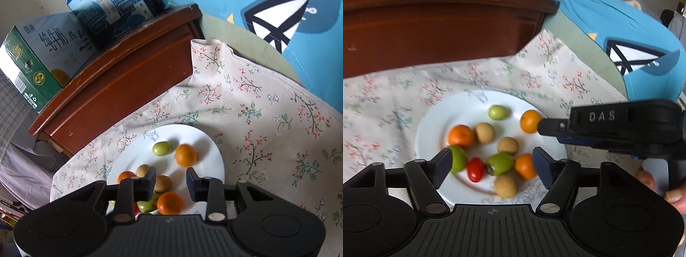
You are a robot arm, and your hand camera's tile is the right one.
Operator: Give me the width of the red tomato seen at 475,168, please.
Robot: 2.1 centimetres.
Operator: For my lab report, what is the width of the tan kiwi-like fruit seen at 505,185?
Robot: 2.5 centimetres.
